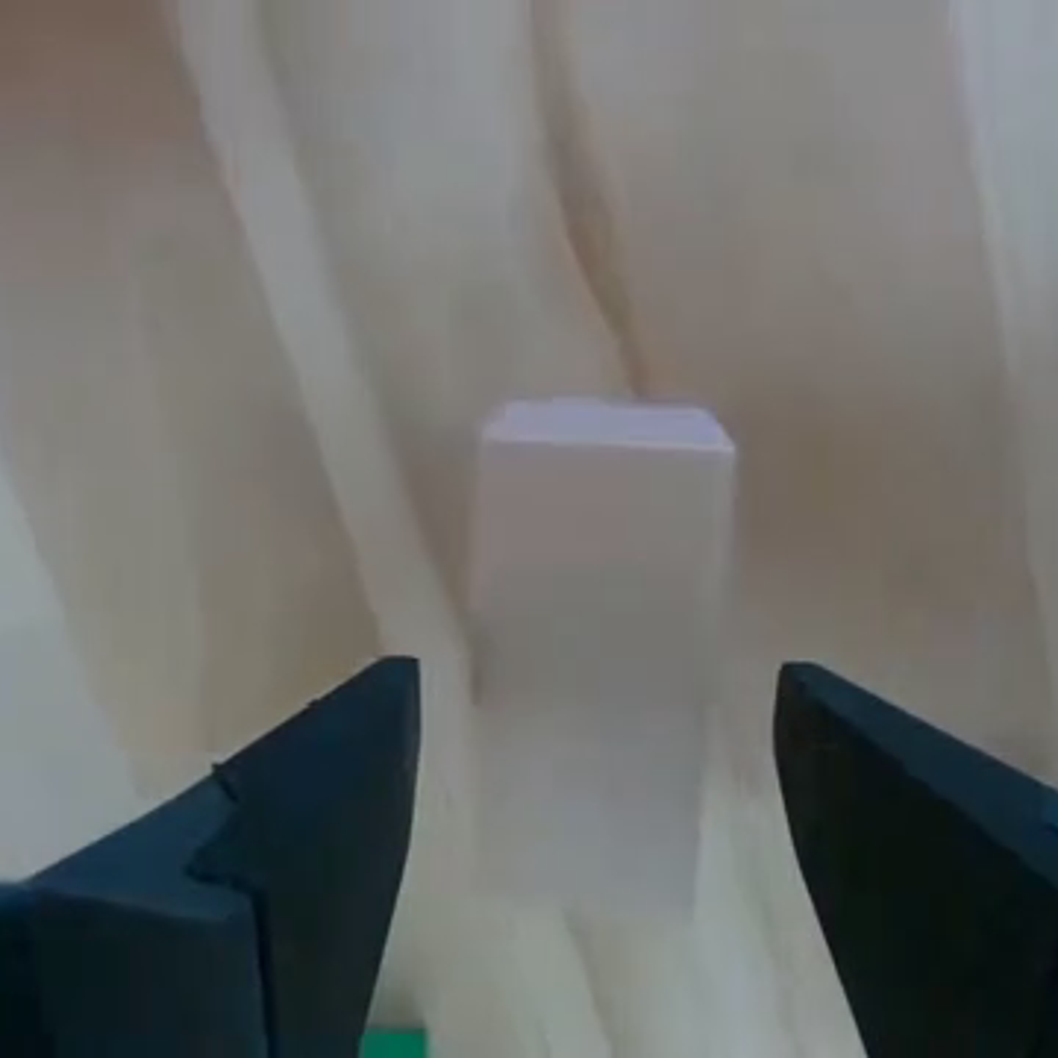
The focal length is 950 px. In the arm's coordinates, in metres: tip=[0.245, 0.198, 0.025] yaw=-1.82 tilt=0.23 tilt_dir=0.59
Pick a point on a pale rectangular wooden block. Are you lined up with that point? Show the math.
Pale rectangular wooden block: pixel (601, 630)
Spot straight below the gripper: (610, 666)
Error right in the image ≈ -0.002 m
Error up in the image ≈ 0.005 m
Image right, in the arm's axes = (cos(yaw), sin(yaw)) = (cos(-1.82), sin(-1.82)) = (-0.247, -0.969)
Image up, in the arm's axes = (-sin(yaw), cos(yaw)) = (0.969, -0.247)
Move = error right × image right + error up × image up = -0.002 × (-0.247, -0.969) + 0.005 × (0.969, -0.247) = (0.005, 0.001) m
Goal = tip + move = (0.245, 0.198) + (0.005, 0.001) = (0.250, 0.199) m
Distance to move = √(0.005² + 0.001²) = 0.005 m
Lined up (within 0.02 m)? 0.005 < 0.02, so yes
